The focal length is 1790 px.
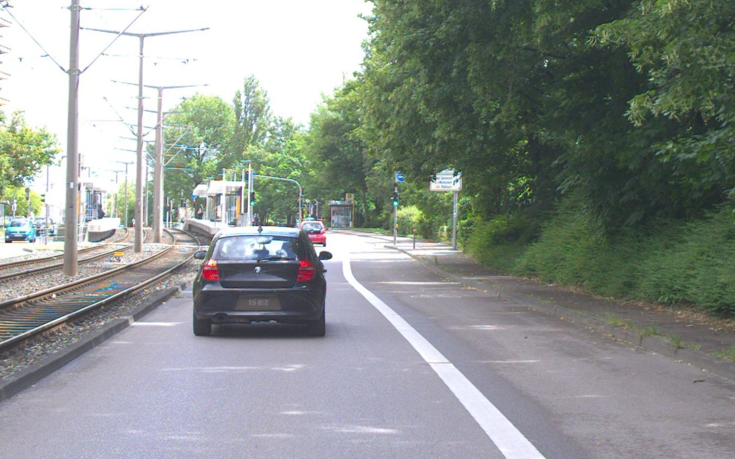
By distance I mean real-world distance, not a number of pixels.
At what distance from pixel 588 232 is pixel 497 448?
92.9 ft

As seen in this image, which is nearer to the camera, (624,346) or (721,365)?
(721,365)

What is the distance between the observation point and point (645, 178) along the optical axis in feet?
116

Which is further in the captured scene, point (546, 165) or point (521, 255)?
point (546, 165)

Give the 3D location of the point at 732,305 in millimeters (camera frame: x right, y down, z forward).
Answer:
(4982, 1037, 24532)

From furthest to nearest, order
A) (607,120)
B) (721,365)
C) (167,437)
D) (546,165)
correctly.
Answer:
(546,165)
(607,120)
(721,365)
(167,437)

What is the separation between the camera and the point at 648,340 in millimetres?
22274

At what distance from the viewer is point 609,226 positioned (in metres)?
39.4

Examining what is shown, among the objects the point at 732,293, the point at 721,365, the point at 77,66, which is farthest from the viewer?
the point at 77,66

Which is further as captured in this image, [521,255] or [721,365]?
[521,255]

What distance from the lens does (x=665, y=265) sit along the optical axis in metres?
29.3

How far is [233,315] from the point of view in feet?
72.4

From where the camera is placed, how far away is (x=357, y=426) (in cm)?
1324

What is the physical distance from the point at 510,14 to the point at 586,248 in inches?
385

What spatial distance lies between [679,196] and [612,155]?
6.10ft

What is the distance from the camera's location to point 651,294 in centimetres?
3119

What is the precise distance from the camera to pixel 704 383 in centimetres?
1690

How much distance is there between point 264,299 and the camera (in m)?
22.1

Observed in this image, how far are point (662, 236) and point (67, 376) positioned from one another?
1746cm

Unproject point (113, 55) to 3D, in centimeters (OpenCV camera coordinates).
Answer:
(-680, -463, 4784)

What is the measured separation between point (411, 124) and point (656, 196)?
12754 mm

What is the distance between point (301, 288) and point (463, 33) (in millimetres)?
11553

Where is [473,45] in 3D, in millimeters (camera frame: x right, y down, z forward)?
(2005, -3464, 33859)
